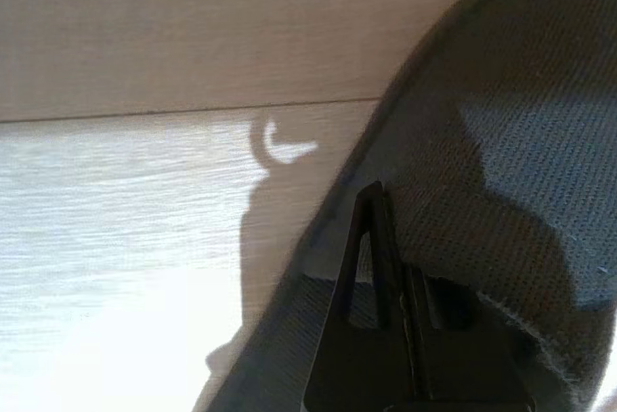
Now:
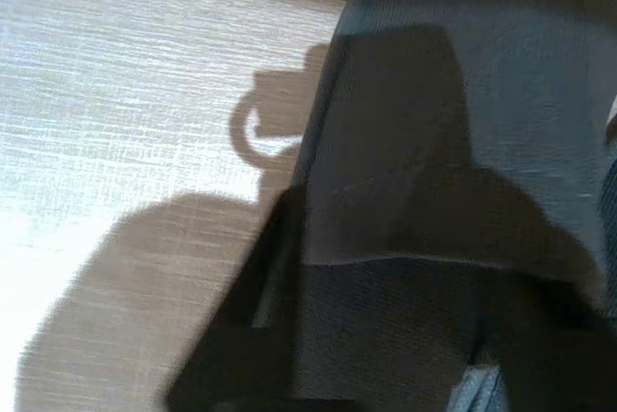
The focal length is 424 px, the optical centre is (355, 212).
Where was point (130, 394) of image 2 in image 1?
out of view
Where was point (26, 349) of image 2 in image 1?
out of view
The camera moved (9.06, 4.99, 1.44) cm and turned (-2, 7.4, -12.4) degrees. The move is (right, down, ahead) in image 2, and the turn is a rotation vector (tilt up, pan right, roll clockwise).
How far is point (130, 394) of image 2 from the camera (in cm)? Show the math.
Same point in image 1: out of view, so can't triangulate
Estimated depth ≈ 16.6 cm
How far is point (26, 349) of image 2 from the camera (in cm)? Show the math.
Same point in image 1: out of view, so can't triangulate
Estimated depth ≈ 16.3 cm
